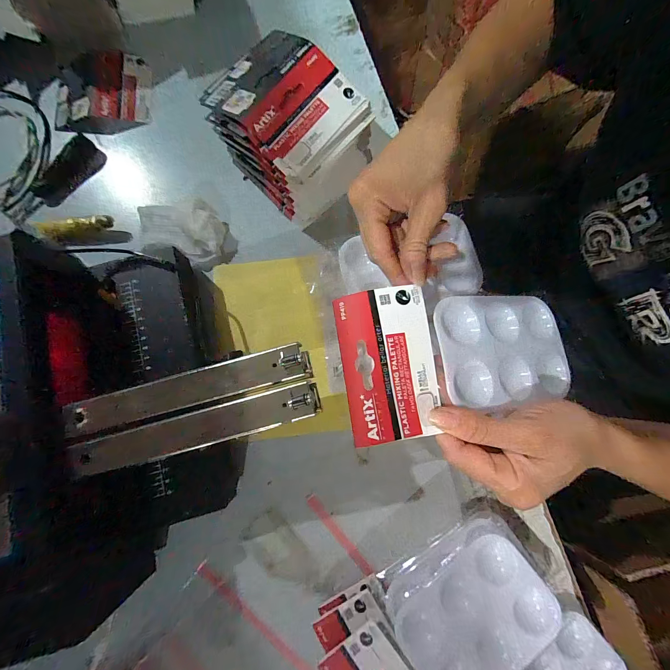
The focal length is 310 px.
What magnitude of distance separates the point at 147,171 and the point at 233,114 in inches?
6.81

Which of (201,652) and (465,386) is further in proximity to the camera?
(201,652)

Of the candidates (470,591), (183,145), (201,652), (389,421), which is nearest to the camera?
(389,421)

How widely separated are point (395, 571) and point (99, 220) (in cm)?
48.2

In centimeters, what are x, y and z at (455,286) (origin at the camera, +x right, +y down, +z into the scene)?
(11.3, -4.6, 28.8)

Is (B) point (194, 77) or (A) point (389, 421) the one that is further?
(B) point (194, 77)

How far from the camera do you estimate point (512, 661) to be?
0.799 ft

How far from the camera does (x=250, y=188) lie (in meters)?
0.38

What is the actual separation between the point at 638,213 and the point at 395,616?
36.5cm

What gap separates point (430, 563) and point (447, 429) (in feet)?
0.54

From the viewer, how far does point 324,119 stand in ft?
0.93

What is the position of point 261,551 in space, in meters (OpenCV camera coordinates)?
(-0.074, 0.217, 0.307)

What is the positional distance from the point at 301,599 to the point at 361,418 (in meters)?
0.23

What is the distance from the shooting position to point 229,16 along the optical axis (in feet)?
1.34

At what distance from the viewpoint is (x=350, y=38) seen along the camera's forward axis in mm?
414

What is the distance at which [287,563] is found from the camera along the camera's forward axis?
0.995ft

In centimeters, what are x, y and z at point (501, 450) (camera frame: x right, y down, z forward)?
(10.3, 7.2, 19.0)

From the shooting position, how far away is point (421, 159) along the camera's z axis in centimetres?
19.3

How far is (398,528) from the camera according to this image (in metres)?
0.30

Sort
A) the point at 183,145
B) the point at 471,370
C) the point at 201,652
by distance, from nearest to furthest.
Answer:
the point at 471,370 → the point at 201,652 → the point at 183,145

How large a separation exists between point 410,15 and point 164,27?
601 millimetres

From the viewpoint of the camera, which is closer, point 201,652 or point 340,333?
point 340,333

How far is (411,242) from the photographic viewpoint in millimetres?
210
